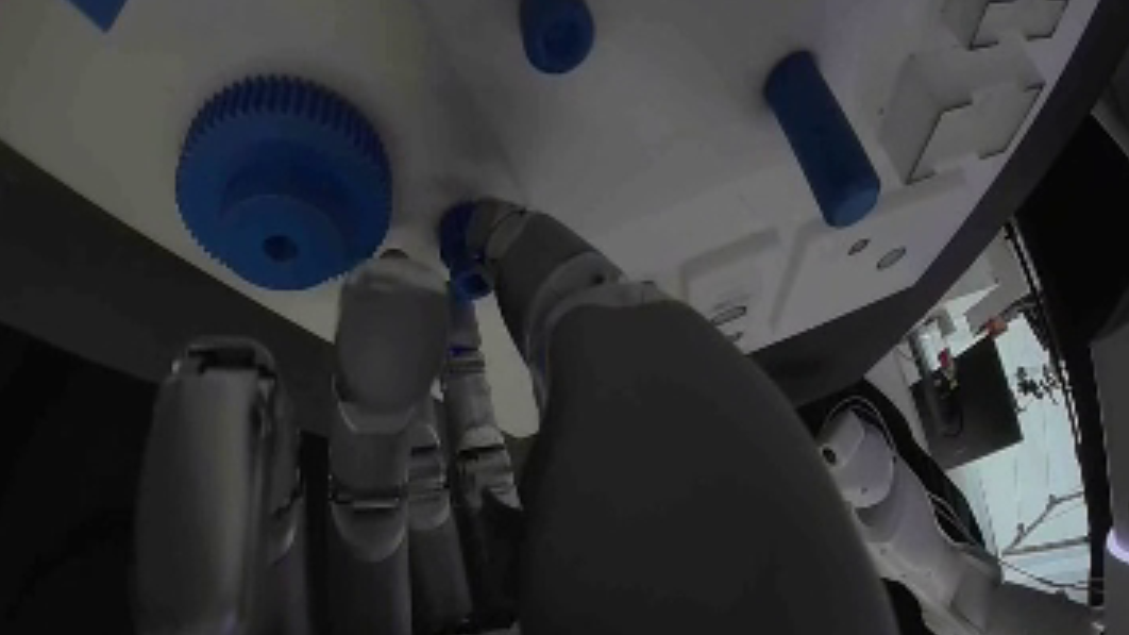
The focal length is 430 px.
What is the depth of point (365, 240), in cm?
11.7
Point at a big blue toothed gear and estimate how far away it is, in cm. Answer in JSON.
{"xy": [279, 180], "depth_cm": 8.6}
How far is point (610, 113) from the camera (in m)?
0.100
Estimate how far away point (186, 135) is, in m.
0.082
